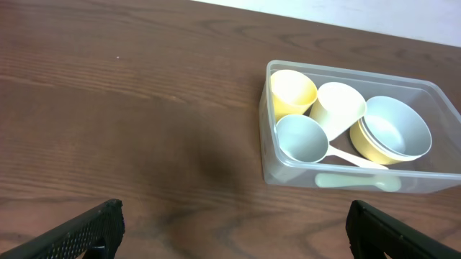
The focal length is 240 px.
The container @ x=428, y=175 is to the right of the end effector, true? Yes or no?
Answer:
Yes
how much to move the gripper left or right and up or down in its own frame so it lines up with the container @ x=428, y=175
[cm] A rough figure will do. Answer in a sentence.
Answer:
It's 25 cm right and 11 cm down.
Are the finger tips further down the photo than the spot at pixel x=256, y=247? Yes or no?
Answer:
No.
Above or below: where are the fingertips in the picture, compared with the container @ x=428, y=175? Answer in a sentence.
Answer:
The fingertips appear below the container @ x=428, y=175 in the picture.
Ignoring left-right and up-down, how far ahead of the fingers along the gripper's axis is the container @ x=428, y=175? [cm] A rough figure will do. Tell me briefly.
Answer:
17 cm.
